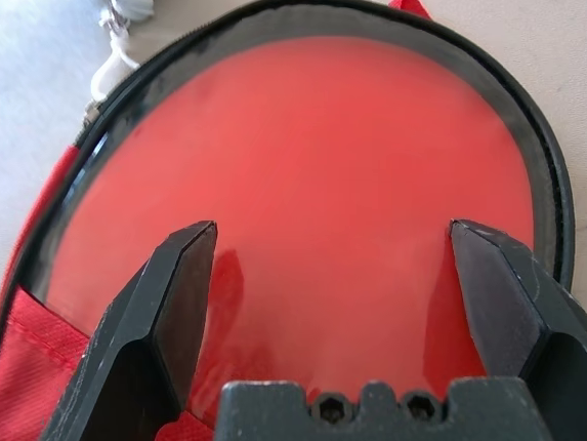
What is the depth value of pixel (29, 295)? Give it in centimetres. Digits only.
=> 14.3
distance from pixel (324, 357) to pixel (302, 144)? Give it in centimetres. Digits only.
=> 7.6
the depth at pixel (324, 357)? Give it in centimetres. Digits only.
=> 12.6
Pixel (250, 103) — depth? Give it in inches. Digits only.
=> 6.4
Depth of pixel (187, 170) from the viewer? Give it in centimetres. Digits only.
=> 15.4
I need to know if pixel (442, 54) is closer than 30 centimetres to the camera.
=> yes
